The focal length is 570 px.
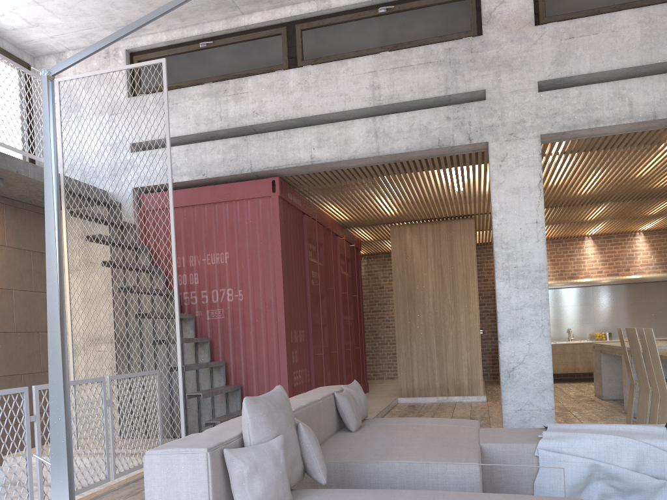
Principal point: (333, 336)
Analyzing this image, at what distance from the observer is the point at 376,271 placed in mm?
14382

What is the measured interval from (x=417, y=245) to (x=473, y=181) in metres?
2.51

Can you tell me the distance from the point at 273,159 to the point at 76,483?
426cm

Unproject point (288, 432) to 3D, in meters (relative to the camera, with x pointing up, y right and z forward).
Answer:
(-0.50, -0.23, 2.98)

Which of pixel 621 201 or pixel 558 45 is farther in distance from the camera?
pixel 621 201

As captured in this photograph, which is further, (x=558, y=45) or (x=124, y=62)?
(x=124, y=62)

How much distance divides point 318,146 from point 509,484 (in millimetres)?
4326

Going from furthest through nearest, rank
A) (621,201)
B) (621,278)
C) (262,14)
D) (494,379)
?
(494,379) > (621,278) > (621,201) > (262,14)

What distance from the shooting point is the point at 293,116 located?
6.63 m

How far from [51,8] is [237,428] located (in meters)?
6.01

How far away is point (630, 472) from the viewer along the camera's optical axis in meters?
3.76

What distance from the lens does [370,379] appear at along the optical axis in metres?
14.5

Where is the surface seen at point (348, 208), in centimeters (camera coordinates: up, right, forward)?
(200, 23, 897)

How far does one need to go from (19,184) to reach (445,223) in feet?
21.7

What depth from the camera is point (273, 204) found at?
22.3 feet

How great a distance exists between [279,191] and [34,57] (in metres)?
3.88

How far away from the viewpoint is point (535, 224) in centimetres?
598

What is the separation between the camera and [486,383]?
1320 cm

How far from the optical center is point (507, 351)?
6.07 metres

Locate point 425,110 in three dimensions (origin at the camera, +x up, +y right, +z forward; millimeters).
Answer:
(2472, 1009, 6255)

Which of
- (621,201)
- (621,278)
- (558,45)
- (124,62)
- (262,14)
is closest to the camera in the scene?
(558,45)

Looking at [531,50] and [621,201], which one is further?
[621,201]

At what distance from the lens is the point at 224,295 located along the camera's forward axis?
7.00m
